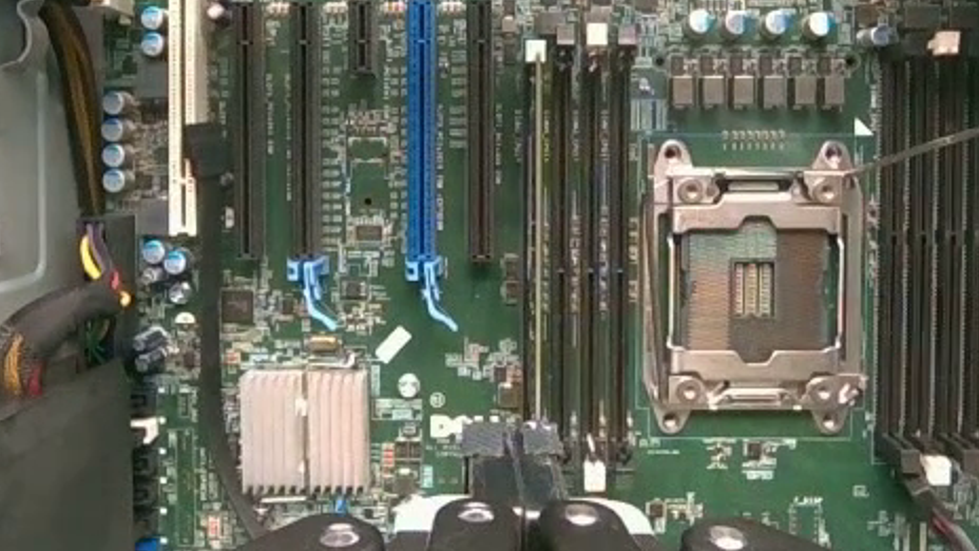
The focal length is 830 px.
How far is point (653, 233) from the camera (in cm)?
28.9
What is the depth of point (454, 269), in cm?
29.6
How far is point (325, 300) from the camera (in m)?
0.298
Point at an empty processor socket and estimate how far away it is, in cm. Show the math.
Pixel: (752, 277)
Edges: (753, 169), (753, 410)
Apparent size = 410 − 169 = 241 px
True size ≈ 8.4 cm
Distance from the camera = focal length × true size ÷ apparent size = 830 × 8.4 ÷ 241 = 28.9 cm
